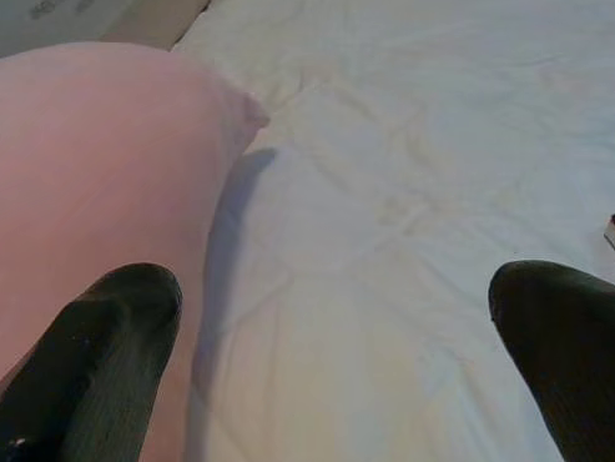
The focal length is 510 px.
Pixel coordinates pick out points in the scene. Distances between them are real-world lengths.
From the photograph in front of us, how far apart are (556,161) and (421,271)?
15.9 cm

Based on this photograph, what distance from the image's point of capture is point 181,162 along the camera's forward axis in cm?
28.1

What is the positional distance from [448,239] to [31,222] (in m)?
0.255

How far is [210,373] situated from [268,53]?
468 millimetres

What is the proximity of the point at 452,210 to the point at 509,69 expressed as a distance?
0.756 feet

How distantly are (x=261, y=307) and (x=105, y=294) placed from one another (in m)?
0.248

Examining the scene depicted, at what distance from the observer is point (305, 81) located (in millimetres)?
569

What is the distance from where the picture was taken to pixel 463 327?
0.297 meters

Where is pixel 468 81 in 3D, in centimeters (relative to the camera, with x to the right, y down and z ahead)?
(16.1, -14.9, 51.5)

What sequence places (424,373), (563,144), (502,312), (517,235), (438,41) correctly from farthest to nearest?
(438,41)
(563,144)
(517,235)
(424,373)
(502,312)

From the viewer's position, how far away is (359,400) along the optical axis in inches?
10.71

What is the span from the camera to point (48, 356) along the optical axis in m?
0.067

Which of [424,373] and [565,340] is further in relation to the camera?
[424,373]

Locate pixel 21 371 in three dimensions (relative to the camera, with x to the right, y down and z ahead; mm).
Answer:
(-37, 18, 65)

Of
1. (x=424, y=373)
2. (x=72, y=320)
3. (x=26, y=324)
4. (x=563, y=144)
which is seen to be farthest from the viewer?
(x=563, y=144)

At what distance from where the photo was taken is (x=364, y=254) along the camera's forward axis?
352 millimetres

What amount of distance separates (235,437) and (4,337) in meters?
0.132

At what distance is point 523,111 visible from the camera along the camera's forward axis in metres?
0.459

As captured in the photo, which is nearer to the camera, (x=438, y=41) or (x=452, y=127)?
(x=452, y=127)

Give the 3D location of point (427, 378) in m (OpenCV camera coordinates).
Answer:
(0.064, 0.079, 0.276)

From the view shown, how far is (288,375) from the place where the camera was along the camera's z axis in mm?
288

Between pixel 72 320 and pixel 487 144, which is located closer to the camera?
pixel 72 320

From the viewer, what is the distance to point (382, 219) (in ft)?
1.239
